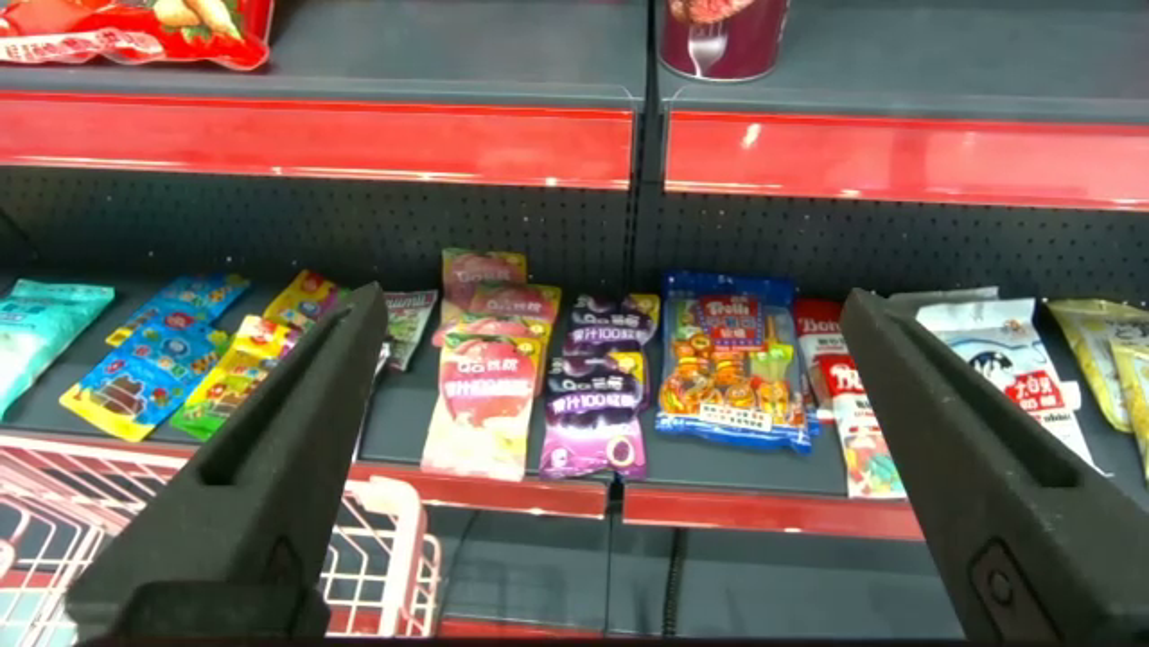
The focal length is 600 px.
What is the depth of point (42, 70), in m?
0.385
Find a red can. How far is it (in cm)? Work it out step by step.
Pixel: (720, 33)
Edges: (663, 40), (780, 40)
Apparent size = 780 − 663 = 117 px
Actual size ≈ 6.6 cm
Distance = focal length × actual size / apparent size = 600 × 6.6 / 117 = 33.8 cm
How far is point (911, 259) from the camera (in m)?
0.745
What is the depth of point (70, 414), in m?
0.707
